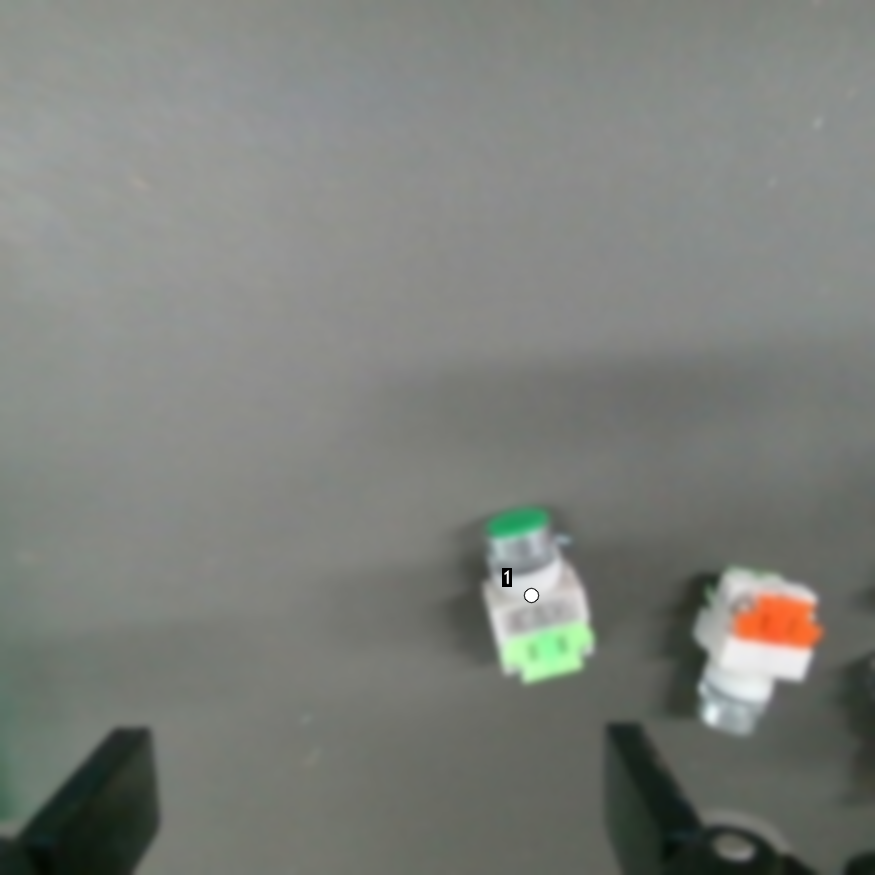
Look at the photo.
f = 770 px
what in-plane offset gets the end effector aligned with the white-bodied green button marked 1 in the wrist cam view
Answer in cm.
right: 4.8 centimetres, then up: 0.9 centimetres
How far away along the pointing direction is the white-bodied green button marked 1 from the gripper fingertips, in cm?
approximately 13.0 centimetres
